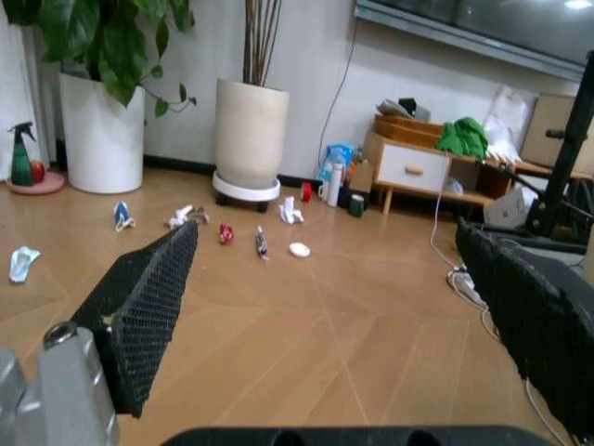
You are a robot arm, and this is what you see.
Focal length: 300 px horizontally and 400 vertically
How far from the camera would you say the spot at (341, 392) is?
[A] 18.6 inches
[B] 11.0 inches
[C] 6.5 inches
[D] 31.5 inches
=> [D] 31.5 inches
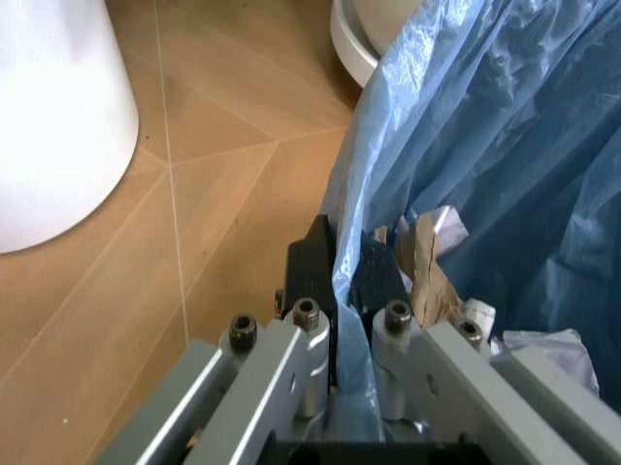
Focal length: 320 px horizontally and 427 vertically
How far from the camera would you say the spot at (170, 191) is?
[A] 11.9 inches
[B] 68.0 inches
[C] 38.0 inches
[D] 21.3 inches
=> [D] 21.3 inches
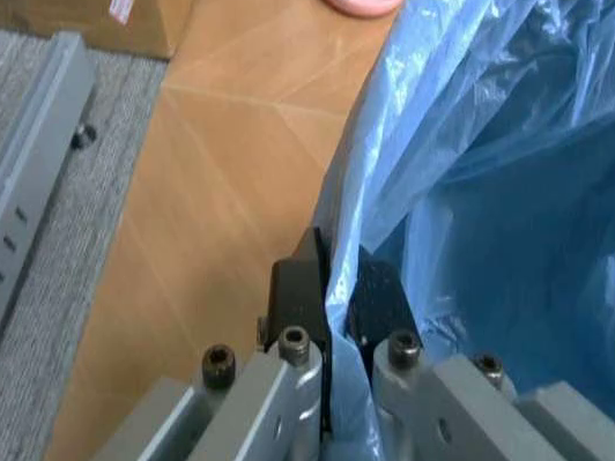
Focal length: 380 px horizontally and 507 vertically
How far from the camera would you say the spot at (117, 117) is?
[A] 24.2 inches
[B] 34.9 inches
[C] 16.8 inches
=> [A] 24.2 inches
